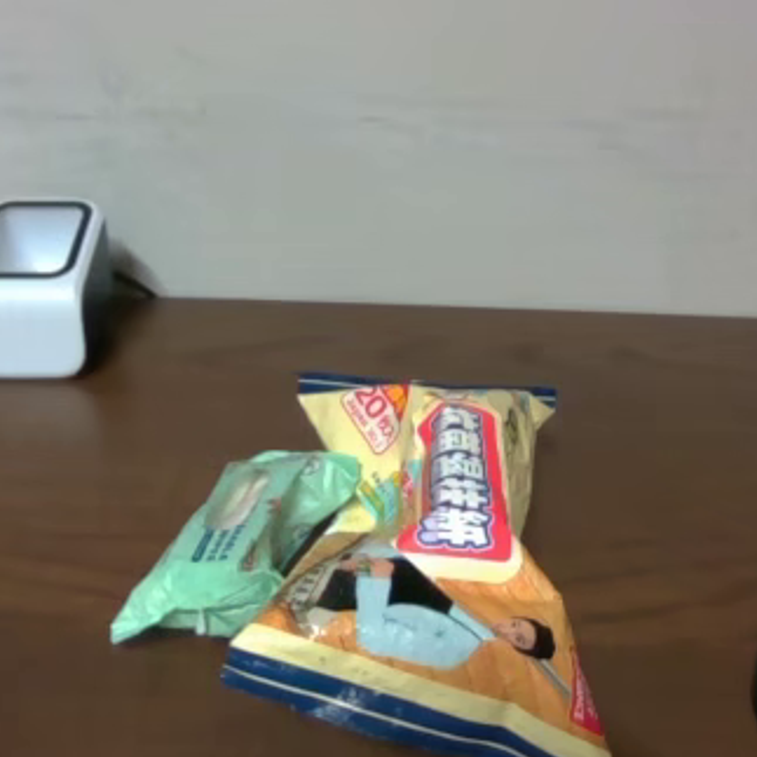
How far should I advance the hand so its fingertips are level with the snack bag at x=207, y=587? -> 17.2 centimeters forward.
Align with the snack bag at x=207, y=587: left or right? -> Left, no doubt.
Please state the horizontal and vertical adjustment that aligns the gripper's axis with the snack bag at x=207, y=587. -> Move 5.7 centimeters left and 11.3 centimeters down.
